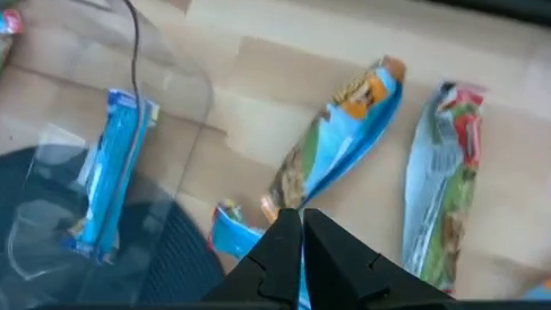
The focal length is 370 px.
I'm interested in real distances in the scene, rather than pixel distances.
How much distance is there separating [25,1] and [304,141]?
1.018ft

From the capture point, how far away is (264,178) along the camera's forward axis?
0.27m

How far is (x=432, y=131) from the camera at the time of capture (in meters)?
0.23

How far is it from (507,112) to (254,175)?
0.17 meters

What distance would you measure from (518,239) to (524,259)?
0.01 meters

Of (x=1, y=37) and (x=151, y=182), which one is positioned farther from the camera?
(x=1, y=37)

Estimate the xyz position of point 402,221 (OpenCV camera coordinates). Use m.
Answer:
(0.083, 0.044, 0.241)

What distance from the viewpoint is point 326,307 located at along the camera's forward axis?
0.264 feet

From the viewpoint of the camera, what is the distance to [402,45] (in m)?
0.25

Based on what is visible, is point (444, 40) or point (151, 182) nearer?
point (444, 40)

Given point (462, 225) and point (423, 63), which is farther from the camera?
point (423, 63)

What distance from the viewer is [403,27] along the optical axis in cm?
24.8

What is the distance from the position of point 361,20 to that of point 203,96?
5.09 inches

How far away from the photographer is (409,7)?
0.25 m

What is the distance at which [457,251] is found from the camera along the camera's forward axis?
0.21 metres

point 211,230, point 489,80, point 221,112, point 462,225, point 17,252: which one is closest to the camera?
point 462,225

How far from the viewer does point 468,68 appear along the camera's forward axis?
23.5 cm

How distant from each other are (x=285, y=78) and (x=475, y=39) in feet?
0.41

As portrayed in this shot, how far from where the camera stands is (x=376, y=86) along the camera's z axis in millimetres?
227

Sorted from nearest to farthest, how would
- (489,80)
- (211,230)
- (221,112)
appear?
(489,80)
(211,230)
(221,112)

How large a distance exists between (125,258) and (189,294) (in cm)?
6.4

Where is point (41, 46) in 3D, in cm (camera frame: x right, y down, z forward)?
(-21.7, -10.0, 34.0)

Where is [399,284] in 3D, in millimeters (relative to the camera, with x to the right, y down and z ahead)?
(22, 23, 63)
